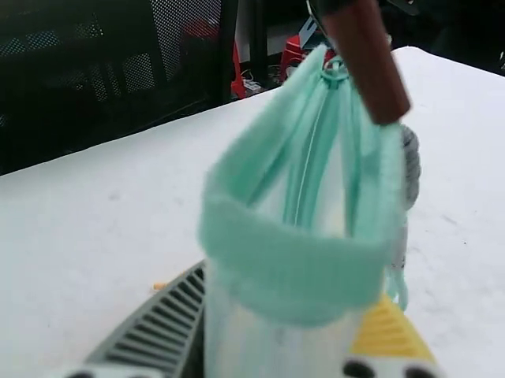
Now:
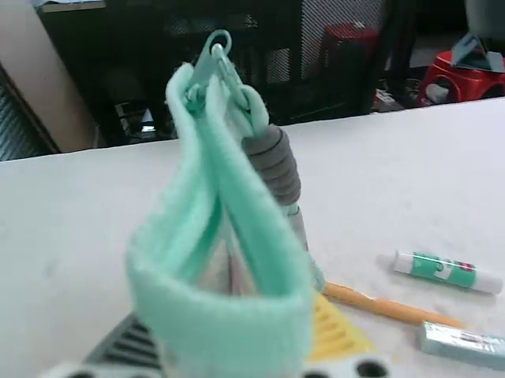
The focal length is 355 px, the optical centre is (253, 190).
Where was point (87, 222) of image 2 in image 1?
out of view
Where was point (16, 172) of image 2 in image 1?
out of view
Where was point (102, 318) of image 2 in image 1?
out of view
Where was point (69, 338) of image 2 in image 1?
out of view
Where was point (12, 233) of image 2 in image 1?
out of view
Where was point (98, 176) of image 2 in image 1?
out of view
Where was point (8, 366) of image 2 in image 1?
out of view
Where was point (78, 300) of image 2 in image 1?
out of view
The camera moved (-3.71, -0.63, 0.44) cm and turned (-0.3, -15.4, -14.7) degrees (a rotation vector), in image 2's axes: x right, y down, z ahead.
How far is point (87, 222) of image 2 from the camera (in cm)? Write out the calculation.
In image 1: out of view, so can't triangulate
Depth ≈ 44.9 cm
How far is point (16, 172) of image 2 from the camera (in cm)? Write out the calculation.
In image 1: out of view, so can't triangulate
Depth ≈ 53.7 cm
